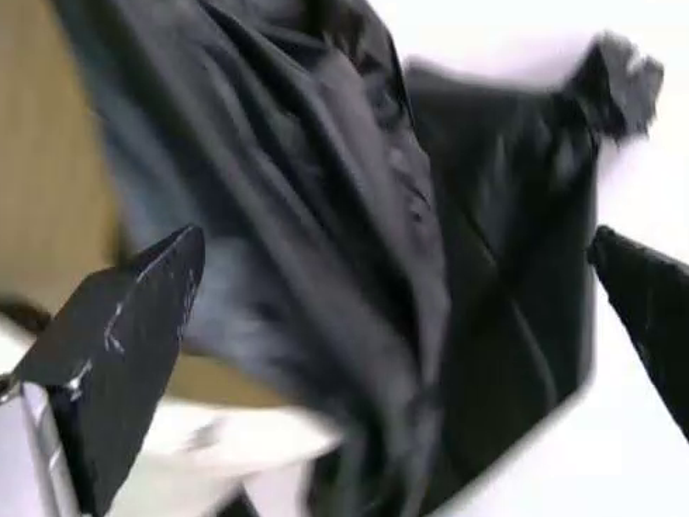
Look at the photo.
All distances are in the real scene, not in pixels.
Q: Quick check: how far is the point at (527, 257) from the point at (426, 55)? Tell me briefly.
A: That's roughly 0.180 m.
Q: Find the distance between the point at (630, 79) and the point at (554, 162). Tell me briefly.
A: Roughly 0.076 m.
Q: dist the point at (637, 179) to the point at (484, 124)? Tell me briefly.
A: About 0.143 m, straight-line.
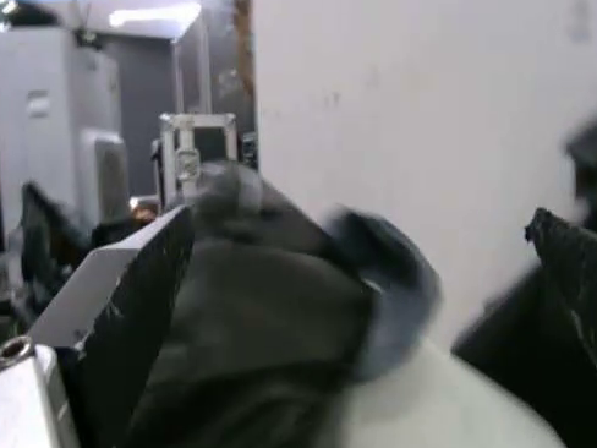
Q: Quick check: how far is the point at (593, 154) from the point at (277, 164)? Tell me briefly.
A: That's roughly 0.617 m.
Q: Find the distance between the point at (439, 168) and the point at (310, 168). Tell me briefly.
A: Roughly 0.296 m.
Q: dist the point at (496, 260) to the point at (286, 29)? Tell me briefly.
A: About 0.520 m, straight-line.
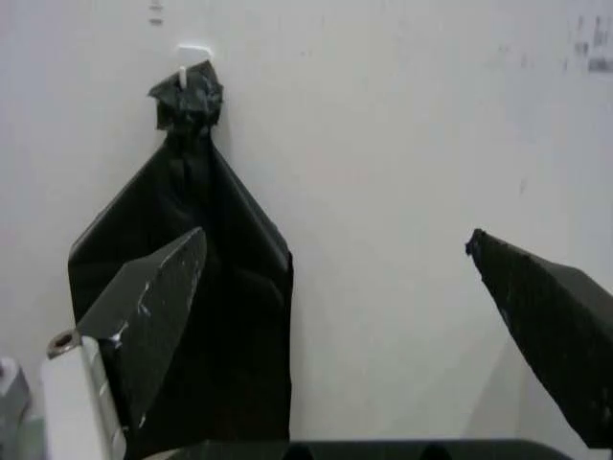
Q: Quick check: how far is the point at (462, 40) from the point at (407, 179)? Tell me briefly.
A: That's roughly 0.143 m.
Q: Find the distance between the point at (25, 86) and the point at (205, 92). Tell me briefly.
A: Roughly 0.251 m.
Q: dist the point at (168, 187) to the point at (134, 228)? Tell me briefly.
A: About 0.059 m, straight-line.
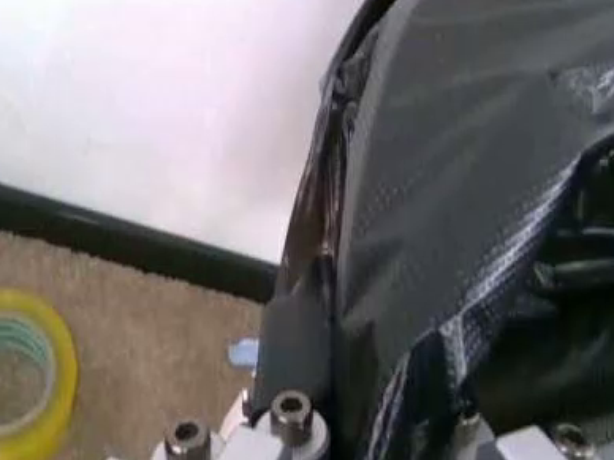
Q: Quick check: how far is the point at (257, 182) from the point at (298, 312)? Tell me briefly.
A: That's roughly 0.378 m.
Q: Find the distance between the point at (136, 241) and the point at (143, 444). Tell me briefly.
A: Roughly 0.153 m.
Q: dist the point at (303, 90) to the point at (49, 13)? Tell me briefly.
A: About 0.189 m, straight-line.
